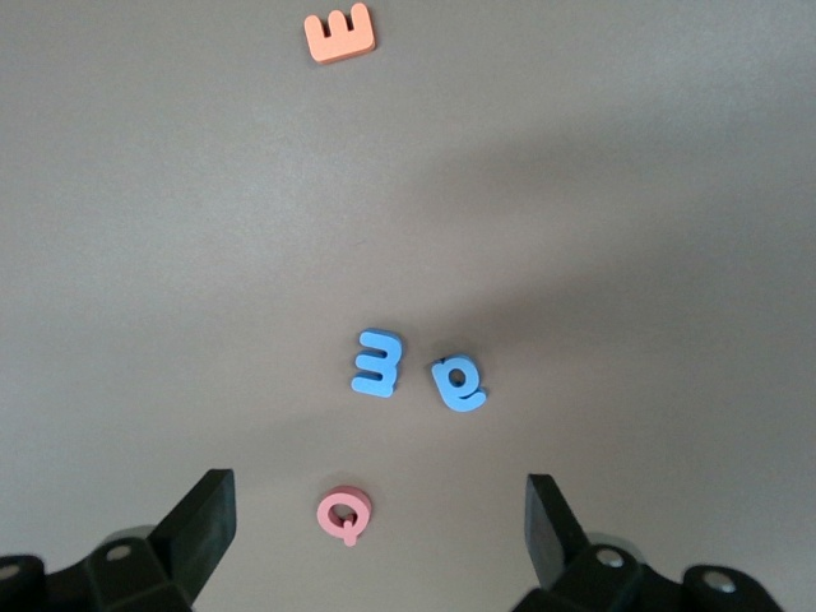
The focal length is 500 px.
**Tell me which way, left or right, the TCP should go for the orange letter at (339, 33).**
The answer is left.

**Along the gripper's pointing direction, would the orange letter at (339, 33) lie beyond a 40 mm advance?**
Yes.

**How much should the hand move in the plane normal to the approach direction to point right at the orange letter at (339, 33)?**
Move 25 mm to the left and 189 mm up.

